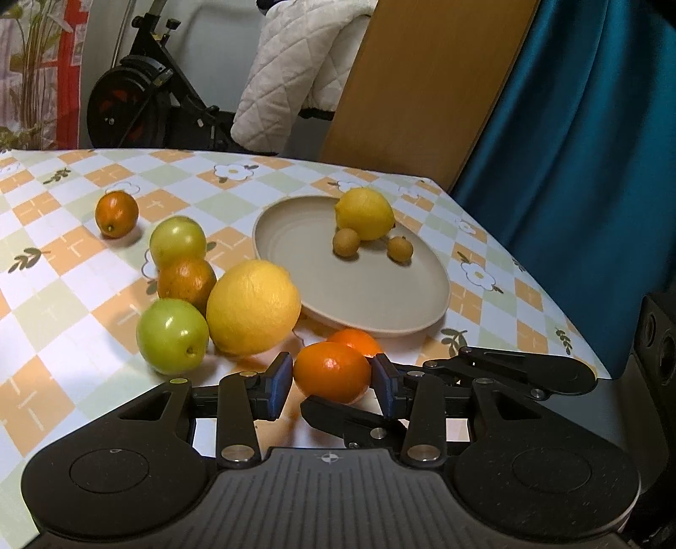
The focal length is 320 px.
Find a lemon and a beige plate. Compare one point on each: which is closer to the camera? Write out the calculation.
Lemon: at (254, 302), depth ~ 17.8 cm
Beige plate: at (379, 296), depth ~ 28.8 cm
Comparison: 17.8 < 28.8
Closer to the camera: lemon
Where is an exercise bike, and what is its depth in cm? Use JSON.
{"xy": [144, 104], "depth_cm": 85.5}
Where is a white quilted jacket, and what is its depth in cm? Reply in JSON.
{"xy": [308, 44], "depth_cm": 60.2}
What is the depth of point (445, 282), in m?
0.30
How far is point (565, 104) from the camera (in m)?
0.42
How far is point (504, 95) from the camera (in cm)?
51.1
